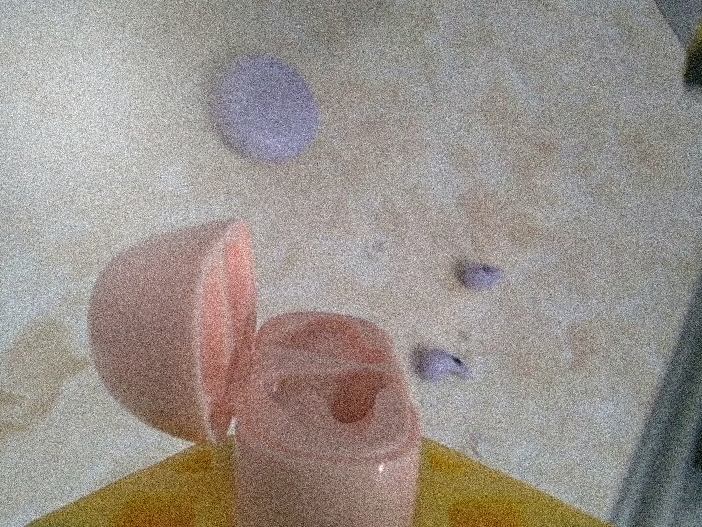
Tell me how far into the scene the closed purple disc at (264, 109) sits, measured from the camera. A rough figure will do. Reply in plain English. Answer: It's about 26 centimeters away.
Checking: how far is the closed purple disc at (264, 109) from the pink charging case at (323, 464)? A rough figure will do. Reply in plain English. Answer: It comes to 22 centimeters.
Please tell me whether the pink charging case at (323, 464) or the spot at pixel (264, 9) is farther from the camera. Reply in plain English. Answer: The spot at pixel (264, 9), it's more distant.
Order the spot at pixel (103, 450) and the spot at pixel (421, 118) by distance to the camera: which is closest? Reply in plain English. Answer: I'd say the spot at pixel (103, 450).
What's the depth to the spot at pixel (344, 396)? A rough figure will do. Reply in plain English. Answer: The depth is 7 centimeters.
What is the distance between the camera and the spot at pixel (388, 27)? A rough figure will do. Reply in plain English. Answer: The depth is 34 centimeters.
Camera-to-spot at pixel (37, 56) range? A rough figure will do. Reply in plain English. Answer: 22 centimeters from the camera.
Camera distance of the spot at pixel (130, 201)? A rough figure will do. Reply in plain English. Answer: I'd estimate 23 centimeters.
